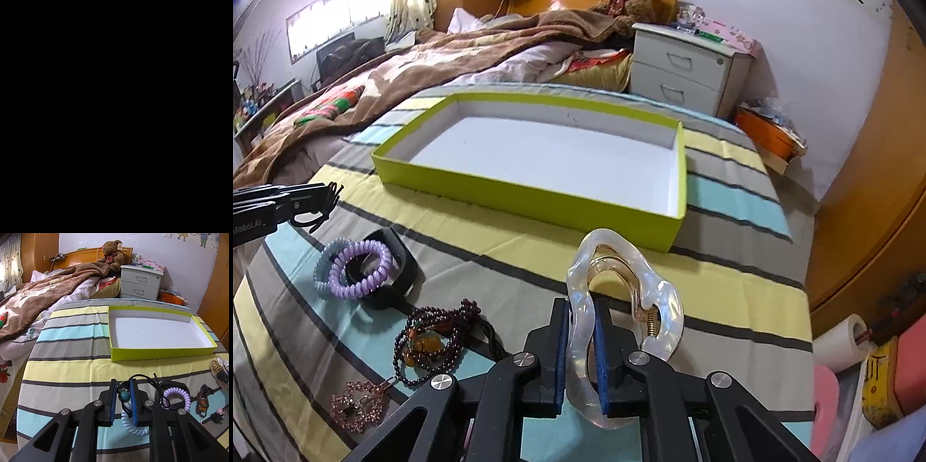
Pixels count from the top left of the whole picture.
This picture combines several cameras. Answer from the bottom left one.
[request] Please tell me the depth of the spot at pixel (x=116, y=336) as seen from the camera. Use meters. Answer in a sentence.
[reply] The range from the camera to the spot at pixel (x=116, y=336) is 0.230 m.
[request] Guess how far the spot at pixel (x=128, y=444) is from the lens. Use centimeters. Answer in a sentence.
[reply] From the viewpoint of this photo, the spot at pixel (x=128, y=444) is 9.8 cm away.
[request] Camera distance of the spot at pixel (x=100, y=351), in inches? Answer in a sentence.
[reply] In this image, the depth of the spot at pixel (x=100, y=351) is roughly 8.0 in.
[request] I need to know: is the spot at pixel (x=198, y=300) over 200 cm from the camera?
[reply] no
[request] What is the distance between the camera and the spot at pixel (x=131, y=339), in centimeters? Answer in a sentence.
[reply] Measured from the camera, the spot at pixel (x=131, y=339) is 22.5 cm away.
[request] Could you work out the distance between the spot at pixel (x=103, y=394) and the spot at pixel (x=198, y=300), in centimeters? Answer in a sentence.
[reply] In the real scene, the spot at pixel (x=103, y=394) and the spot at pixel (x=198, y=300) are separated by 162.1 cm, point to point.
